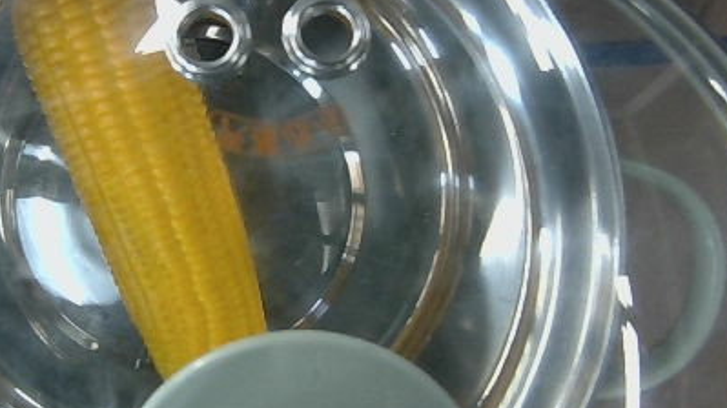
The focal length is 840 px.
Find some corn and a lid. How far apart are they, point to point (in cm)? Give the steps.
Corn: pixel (126, 117), depth ≈ 24.1 cm
Lid: pixel (212, 108), depth ≈ 26.0 cm
Gap across the image ≈ 2.4 cm
Depth gap = 26.0 - 24.1 = 1.9 cm
Distance = √(gap across the image² + depth gap²) = √(2.4² + 1.9²) = 3.1 cm
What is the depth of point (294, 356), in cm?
15.3
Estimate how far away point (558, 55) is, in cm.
22.0
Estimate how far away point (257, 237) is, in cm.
28.6
